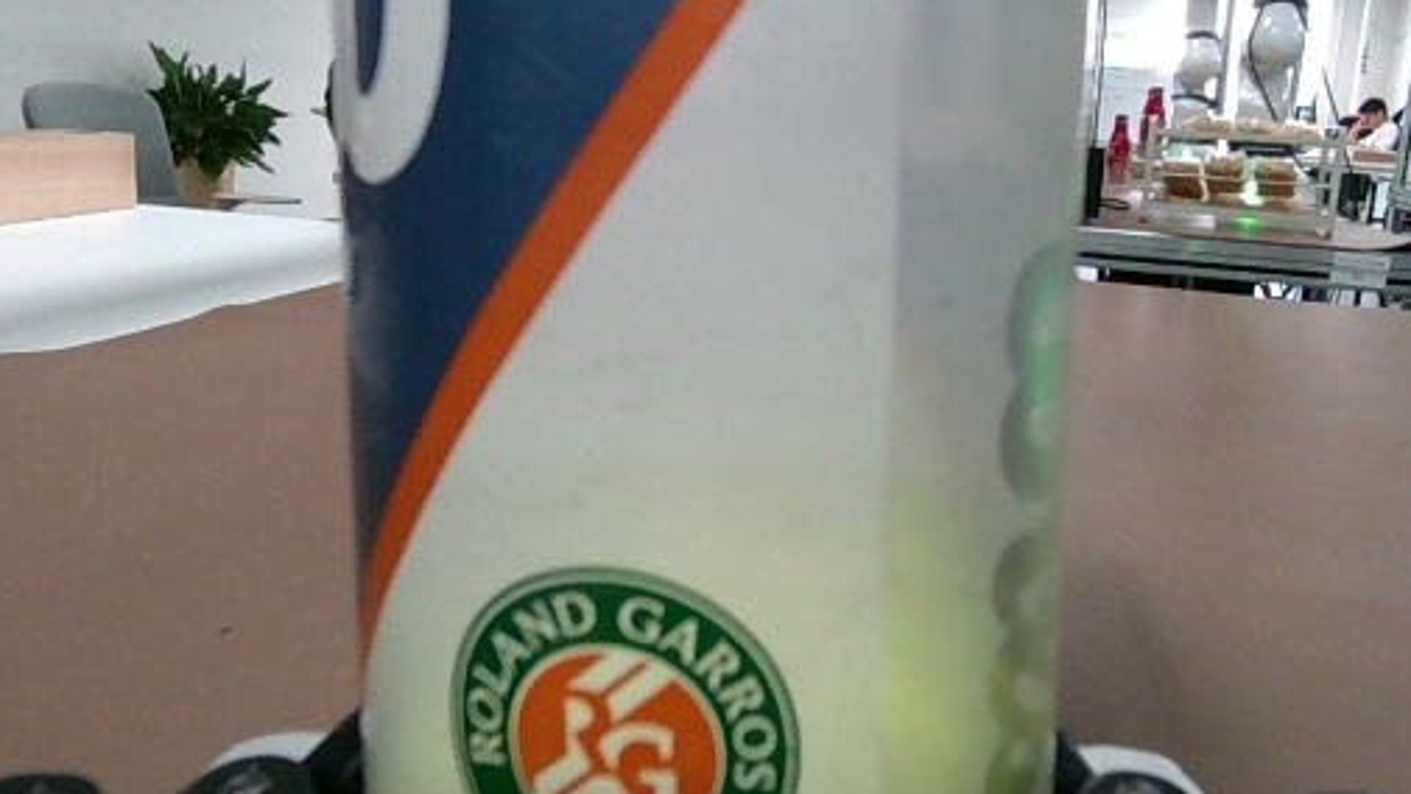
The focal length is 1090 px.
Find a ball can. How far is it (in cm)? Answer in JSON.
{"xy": [699, 258], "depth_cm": 8.2}
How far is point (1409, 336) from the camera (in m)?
0.926
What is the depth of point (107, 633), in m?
0.327
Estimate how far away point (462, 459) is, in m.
0.087
